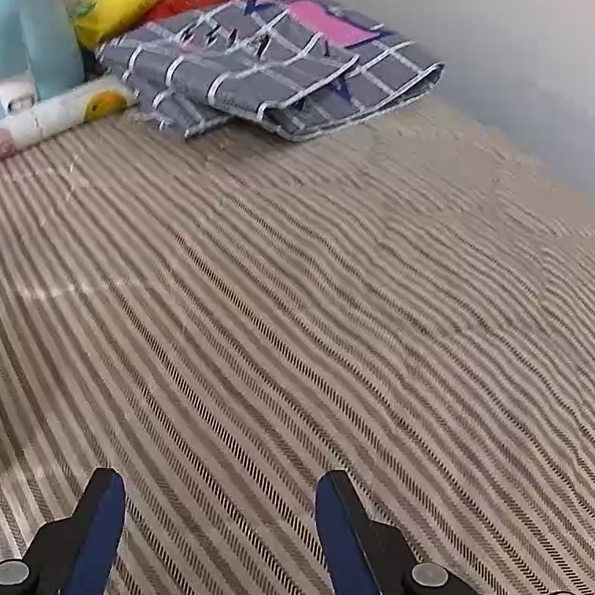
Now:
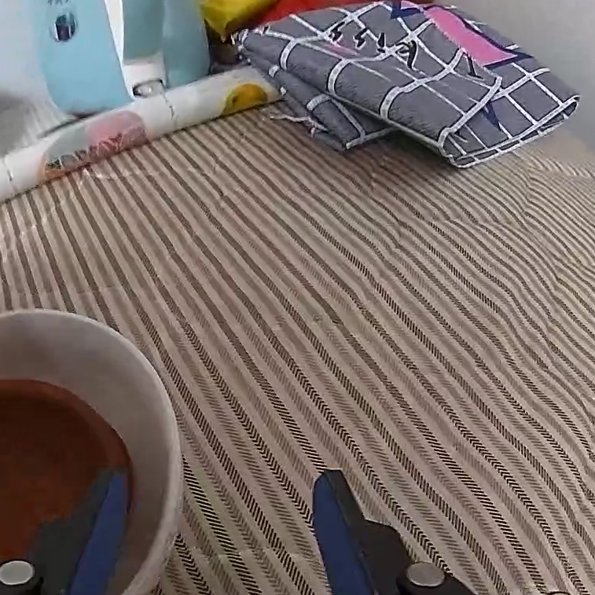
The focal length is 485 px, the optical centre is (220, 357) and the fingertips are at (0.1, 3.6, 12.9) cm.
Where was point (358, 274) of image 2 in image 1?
[172, 242]
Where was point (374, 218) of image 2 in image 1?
[200, 193]
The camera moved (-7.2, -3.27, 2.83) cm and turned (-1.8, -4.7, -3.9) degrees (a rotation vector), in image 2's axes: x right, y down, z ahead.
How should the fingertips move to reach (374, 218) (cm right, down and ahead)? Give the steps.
Match in image 1: (200, 193)
Lens distortion: too large to triangulate
Estimated depth ≈ 26.8 cm
Right of the camera ≈ 9.1 cm
Down from the camera ≈ -8.3 cm
Offset = (right, down, depth) − fingertips = (9.1, -8.3, 26.8) − (0.1, 3.6, 12.9) = (9.0, -11.9, 13.9) cm
Between the fingers? no
